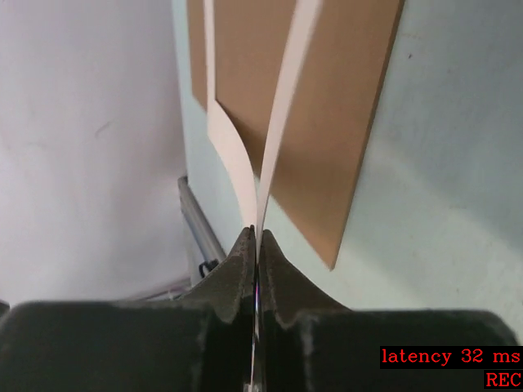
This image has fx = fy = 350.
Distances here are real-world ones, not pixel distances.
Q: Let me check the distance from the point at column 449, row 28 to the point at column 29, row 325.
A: 13.8 cm
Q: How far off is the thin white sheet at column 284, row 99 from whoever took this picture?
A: 22.8 cm
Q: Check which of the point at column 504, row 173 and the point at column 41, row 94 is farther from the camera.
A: The point at column 41, row 94
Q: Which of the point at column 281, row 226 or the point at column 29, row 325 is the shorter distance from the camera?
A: The point at column 29, row 325
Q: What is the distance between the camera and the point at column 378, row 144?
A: 16.0 cm
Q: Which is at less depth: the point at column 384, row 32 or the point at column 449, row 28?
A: The point at column 449, row 28
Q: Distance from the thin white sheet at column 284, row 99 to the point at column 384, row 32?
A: 9.3 cm
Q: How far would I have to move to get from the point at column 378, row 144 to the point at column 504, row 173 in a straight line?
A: 5.7 cm
